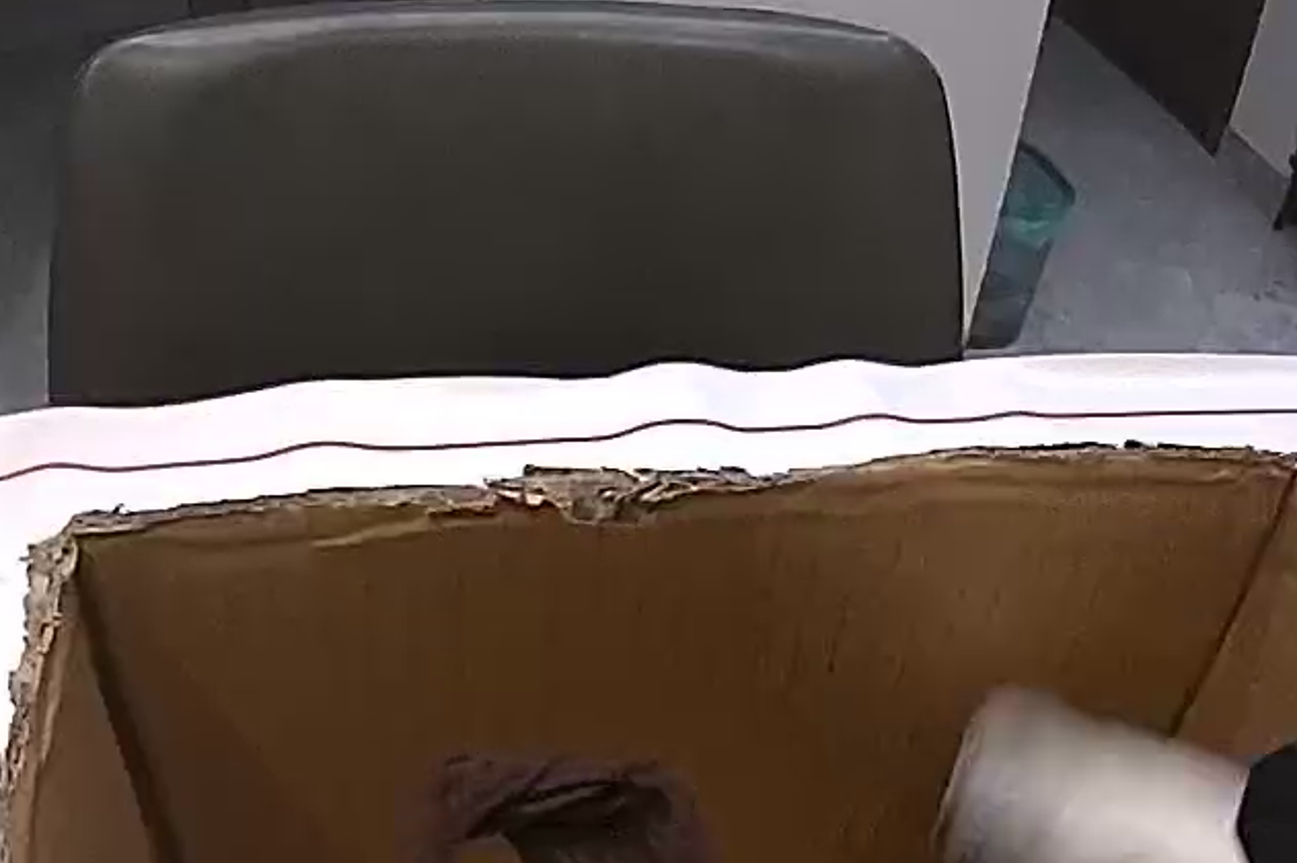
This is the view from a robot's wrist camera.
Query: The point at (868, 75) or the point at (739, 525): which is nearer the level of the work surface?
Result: the point at (868, 75)
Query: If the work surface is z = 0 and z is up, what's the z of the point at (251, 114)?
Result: about 7.6 centimeters
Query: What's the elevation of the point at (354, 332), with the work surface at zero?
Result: about 0.0 centimeters
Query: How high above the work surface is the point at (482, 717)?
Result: about 10.1 centimeters
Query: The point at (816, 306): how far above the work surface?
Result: about 0.0 centimeters
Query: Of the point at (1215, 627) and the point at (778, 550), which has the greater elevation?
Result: the point at (778, 550)
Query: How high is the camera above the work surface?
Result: about 27.6 centimeters
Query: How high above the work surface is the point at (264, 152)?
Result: about 6.3 centimeters
